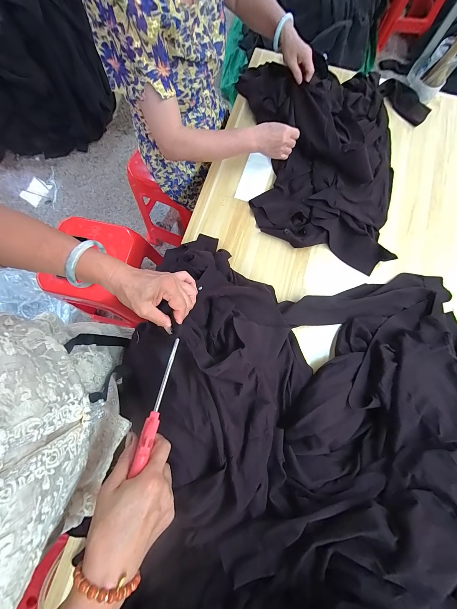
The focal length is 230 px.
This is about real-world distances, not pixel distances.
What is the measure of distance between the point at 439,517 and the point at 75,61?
82.16 inches

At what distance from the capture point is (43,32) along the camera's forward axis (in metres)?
1.022

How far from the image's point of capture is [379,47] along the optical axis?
1610 mm

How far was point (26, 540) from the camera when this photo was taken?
19.5cm

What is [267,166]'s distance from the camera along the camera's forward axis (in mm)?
652

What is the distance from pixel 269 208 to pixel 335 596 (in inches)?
29.05

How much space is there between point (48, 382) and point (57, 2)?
188.3cm

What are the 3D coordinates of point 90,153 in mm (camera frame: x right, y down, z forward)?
(-855, -937, 1405)

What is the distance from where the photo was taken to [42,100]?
127.2cm

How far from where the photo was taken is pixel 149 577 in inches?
15.75

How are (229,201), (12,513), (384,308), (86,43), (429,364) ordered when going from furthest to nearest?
(86,43), (229,201), (384,308), (429,364), (12,513)

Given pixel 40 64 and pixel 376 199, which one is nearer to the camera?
pixel 376 199

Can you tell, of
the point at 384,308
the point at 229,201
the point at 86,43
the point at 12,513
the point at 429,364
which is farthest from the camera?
the point at 86,43

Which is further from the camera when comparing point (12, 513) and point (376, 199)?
point (376, 199)

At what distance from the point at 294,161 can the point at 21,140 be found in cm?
165.1

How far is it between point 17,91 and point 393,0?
7.566 ft

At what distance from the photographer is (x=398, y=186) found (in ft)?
2.071

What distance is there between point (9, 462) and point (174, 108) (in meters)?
0.652

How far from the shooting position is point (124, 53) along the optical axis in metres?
0.430

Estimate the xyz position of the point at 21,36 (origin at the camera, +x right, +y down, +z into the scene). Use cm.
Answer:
(-93.4, -120.7, 101.9)

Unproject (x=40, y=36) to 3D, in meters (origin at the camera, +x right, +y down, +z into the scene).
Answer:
(-0.860, -1.226, 1.035)

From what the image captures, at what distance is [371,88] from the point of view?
0.652 metres
